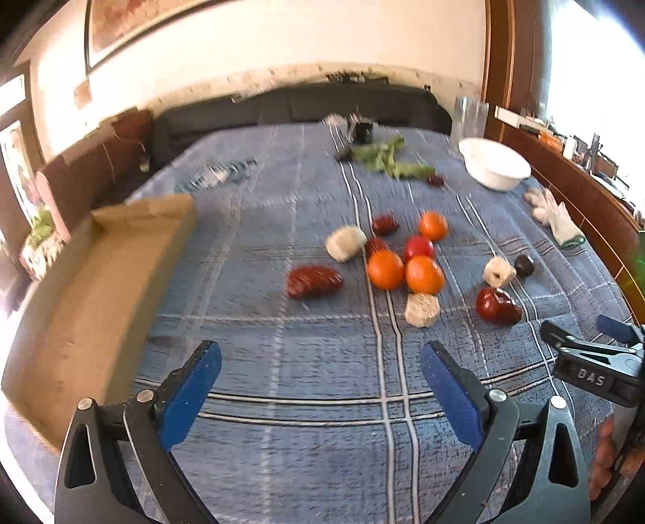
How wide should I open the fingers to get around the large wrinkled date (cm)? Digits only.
2.6

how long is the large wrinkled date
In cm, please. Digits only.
4.3

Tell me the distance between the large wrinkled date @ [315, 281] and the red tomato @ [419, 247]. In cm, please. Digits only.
10.3

